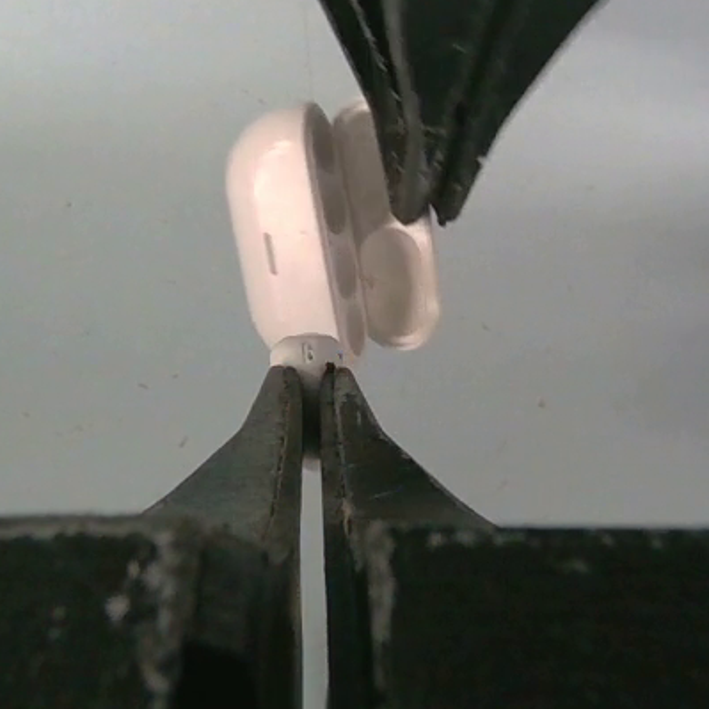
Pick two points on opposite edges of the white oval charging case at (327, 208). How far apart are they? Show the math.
Physical span ≈ 6.2 cm
Endpoints: (307, 105), (358, 357)
Span in pixels = √((358 − 307)² + (357 − 105)²) = 257 px
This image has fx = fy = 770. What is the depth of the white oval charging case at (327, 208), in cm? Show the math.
Distance from the camera = focal length × physical span / span in pixels = 770 × 6.2 / 257 = 18.6 cm
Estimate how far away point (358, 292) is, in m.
0.194
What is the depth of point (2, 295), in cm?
41.6
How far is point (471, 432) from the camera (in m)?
0.450
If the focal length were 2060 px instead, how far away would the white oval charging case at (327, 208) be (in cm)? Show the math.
Distance from the camera = focal length × physical span / span in pixels = 2060 × 6.2 / 257 = 49.7 cm
